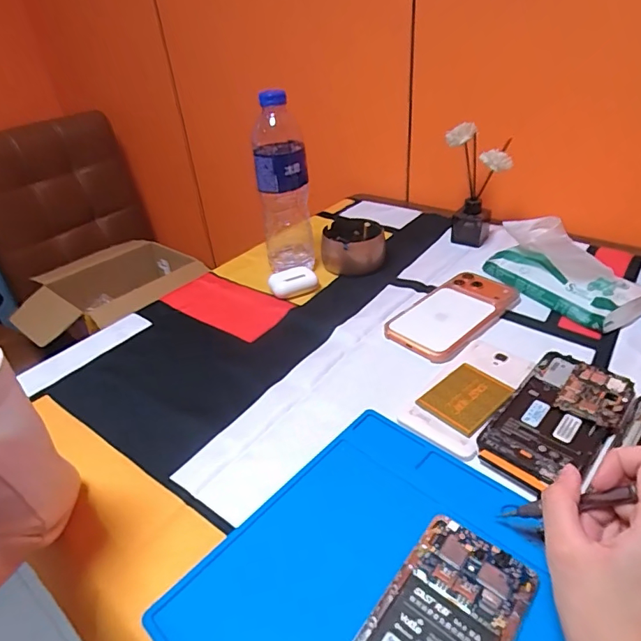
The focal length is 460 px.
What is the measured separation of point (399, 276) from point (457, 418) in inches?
10.10

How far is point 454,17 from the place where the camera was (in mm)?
618

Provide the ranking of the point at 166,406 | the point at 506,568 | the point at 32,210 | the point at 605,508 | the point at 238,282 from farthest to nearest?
the point at 32,210 → the point at 238,282 → the point at 166,406 → the point at 506,568 → the point at 605,508

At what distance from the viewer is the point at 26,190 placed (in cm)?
116.3

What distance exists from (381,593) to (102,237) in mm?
1284

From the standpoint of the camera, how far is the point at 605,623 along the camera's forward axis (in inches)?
8.70

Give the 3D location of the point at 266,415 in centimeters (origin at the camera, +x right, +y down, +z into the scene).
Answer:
(-4.9, 8.7, 42.5)

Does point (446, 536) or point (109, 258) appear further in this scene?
point (109, 258)

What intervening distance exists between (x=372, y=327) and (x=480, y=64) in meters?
0.50

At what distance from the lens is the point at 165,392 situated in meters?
0.46

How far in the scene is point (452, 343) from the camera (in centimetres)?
48.0

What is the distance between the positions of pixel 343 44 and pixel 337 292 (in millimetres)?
297

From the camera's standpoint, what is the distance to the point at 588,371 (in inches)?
16.50

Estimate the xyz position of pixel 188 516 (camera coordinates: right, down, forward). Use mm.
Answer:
(-98, 146, 348)

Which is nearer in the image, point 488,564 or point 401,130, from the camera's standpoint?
point 488,564

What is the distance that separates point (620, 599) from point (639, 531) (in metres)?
0.03

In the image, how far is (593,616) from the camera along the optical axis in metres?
0.23

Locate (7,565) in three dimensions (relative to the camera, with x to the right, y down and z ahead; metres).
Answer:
(-0.197, 0.154, 0.294)

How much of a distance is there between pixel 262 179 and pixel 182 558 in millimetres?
414

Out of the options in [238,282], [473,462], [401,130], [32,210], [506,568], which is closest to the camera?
[506,568]

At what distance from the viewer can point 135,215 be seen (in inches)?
51.63

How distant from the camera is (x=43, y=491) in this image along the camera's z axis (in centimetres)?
29.8
